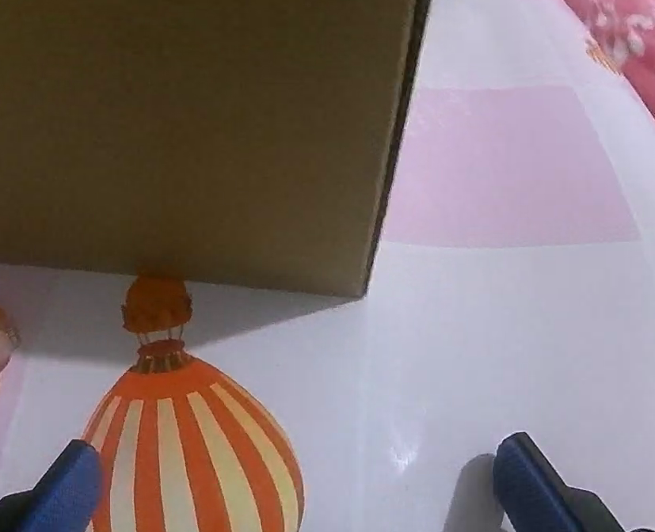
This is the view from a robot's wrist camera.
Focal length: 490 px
Judging by eye, the spot at pixel <554, 176> is 156 mm from the camera.
The spot at pixel <280, 343> and the spot at pixel <496, 44> differ in depth, and the closer of them is the spot at pixel <280, 343>.
Along the camera's viewing axis, the spot at pixel <417, 346> is 122 mm out.
The distance from the camera to the spot at pixel <159, 423> is 105 mm.
In this image, the depth of the spot at pixel <359, 531> is roughly 94 mm.
The spot at pixel <439, 385> appears at a camera distance of 115 mm.
